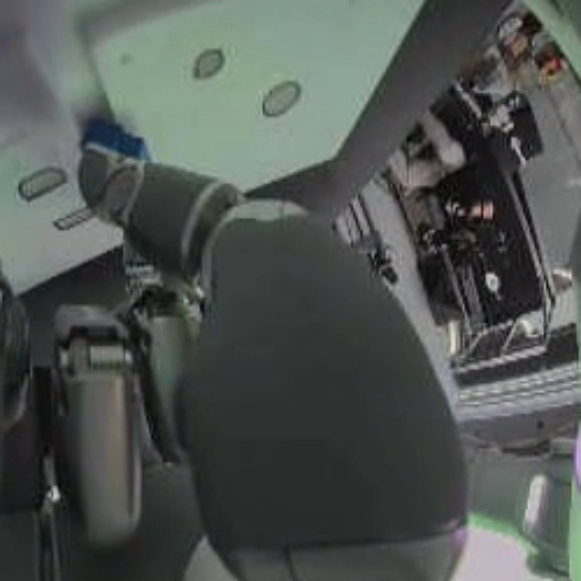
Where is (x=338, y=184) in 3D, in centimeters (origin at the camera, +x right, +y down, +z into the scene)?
(5.7, -9.6, 35.5)

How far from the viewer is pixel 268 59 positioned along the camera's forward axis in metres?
0.120

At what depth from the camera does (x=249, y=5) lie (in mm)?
91

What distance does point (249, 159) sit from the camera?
19.4 cm

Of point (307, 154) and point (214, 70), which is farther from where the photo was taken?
point (307, 154)

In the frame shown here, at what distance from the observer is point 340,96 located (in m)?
0.180

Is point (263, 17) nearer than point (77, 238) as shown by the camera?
Yes

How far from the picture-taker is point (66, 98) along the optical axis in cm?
8.3

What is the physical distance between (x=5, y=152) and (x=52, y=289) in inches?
6.88

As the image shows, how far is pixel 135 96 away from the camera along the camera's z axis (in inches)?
3.88

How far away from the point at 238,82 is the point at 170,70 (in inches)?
1.33

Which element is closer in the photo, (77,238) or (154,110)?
(154,110)

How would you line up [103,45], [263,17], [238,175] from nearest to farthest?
[103,45] < [263,17] < [238,175]

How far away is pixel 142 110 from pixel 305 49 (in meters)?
0.075

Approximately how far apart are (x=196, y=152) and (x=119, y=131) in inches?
2.04

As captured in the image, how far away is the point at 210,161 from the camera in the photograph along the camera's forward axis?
17.1 cm

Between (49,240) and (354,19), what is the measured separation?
0.195 meters

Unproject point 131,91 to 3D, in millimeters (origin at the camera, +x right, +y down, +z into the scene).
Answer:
(-56, -60, 95)

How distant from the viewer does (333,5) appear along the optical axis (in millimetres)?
109

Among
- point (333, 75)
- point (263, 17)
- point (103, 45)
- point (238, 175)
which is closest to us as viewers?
point (103, 45)

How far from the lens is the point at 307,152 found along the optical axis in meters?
0.231

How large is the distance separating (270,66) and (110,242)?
15.5 cm

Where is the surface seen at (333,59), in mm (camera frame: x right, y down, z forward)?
(26, -92, 143)
